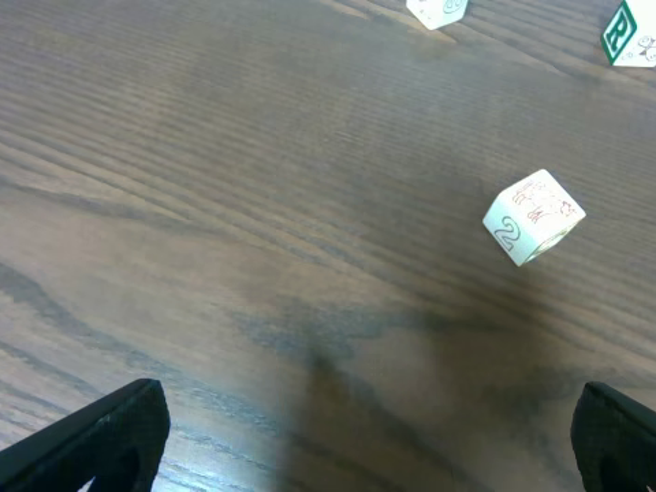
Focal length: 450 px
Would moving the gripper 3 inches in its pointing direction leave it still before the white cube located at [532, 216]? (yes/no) Yes
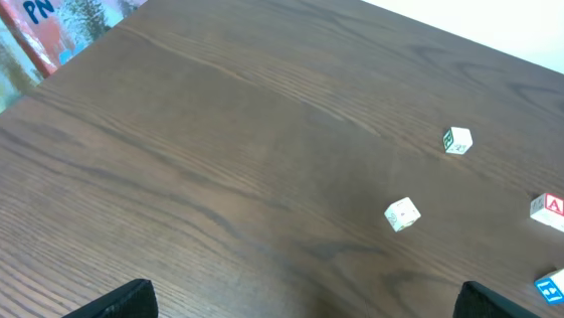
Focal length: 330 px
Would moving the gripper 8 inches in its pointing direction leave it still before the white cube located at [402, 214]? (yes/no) Yes
